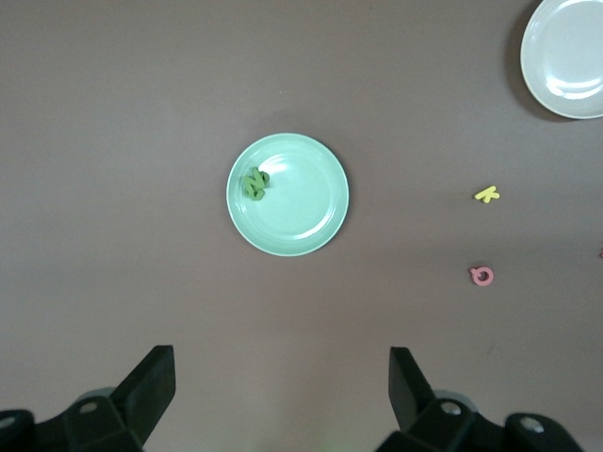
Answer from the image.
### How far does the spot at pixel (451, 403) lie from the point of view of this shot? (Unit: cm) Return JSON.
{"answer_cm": 10.6}

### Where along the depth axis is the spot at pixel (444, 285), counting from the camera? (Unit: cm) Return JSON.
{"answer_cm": 62.5}

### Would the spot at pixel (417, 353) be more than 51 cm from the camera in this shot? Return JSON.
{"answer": true}

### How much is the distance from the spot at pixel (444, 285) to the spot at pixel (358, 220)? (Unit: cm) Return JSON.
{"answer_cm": 18.6}

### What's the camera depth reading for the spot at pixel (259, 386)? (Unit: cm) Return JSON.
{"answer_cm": 68.2}

